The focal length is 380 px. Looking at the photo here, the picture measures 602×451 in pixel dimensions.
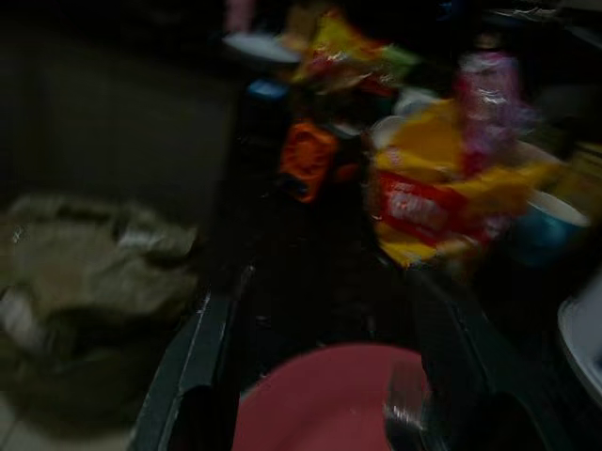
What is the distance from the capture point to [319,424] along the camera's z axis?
0.701 ft

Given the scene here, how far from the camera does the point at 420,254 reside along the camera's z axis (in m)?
0.372

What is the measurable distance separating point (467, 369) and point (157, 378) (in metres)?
0.057

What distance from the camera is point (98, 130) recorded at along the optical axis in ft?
2.894

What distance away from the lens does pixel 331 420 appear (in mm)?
217

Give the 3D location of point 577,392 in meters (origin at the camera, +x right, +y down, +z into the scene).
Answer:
(0.238, 0.153, 0.327)

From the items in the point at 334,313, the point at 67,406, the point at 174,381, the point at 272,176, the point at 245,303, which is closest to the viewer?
the point at 174,381

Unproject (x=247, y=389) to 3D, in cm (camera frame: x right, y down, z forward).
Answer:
(-3.4, 10.9, 23.7)

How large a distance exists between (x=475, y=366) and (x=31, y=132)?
1075 millimetres

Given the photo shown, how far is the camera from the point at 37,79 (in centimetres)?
85.0

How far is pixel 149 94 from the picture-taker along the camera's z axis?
85.7 centimetres

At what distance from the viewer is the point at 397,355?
0.246 metres

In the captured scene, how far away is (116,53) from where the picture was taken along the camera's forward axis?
0.838 metres

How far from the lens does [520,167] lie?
1.155 ft

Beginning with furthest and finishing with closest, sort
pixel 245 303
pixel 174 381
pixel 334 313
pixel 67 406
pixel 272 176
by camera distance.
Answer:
pixel 67 406, pixel 272 176, pixel 334 313, pixel 245 303, pixel 174 381

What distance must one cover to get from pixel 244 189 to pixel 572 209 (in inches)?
16.15

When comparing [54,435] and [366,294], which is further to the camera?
[54,435]

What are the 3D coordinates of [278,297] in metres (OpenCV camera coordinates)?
(-0.020, 0.069, 0.325)

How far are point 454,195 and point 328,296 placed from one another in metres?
0.146

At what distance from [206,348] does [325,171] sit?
0.356 m

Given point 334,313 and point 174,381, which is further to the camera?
point 334,313

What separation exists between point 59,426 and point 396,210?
0.942m
